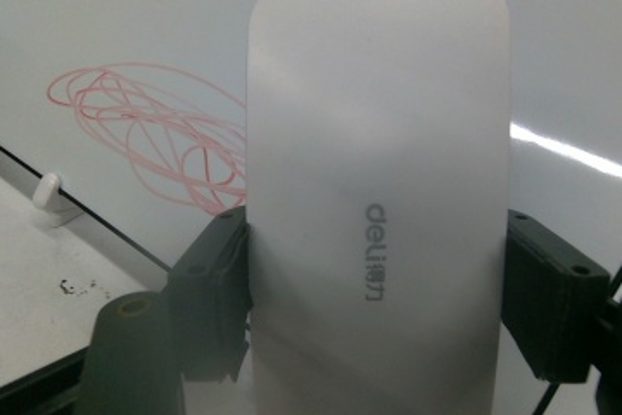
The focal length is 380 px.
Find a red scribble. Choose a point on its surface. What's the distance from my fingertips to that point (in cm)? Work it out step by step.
Where the fingertips would meet: pixel (364, 229), depth ≈ 11.2 cm
Red scribble: pixel (180, 144), depth ≈ 20.1 cm
Forward = object depth − fingertip depth = 20.1 − 11.2 = 8.9 cm
Right of the fingertips ≈ -9.1 cm
Down from the fingertips ≈ -4.0 cm
Straight-line distance = √(forward² + right² + down²) = √(8.9² + (-9.1)² + (-4.0)²) = 13.3 cm
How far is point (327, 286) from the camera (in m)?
0.084
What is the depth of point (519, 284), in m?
0.080
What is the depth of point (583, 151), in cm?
14.4
